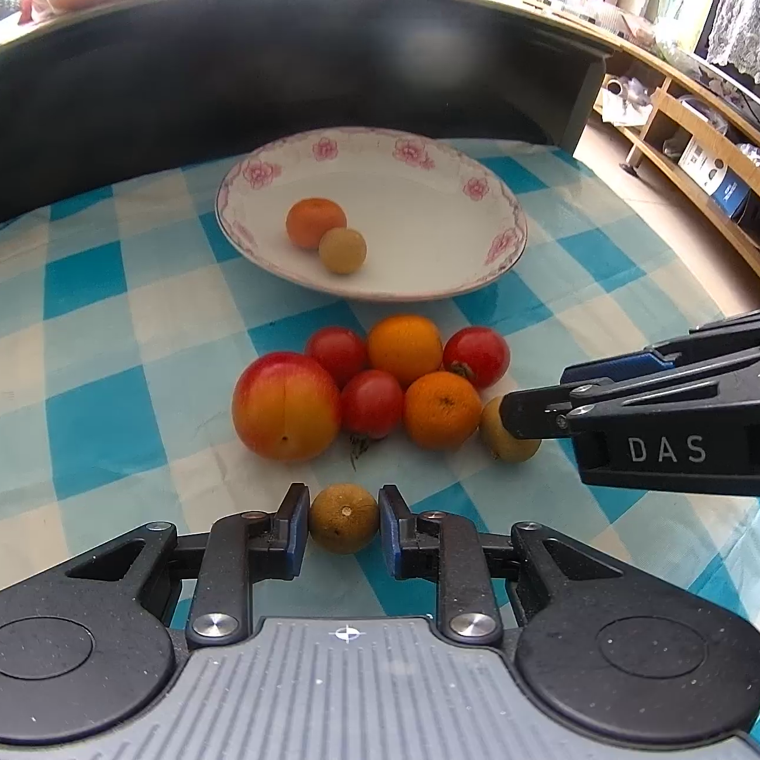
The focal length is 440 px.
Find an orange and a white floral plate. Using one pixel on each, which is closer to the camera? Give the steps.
Orange: at (440, 404), depth: about 17.1 cm
White floral plate: at (443, 228), depth: about 25.7 cm
Comparison: 17.1 < 25.7
Closer to the camera: orange
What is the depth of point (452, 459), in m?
0.187
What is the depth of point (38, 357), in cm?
19.2
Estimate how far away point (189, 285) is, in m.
0.228
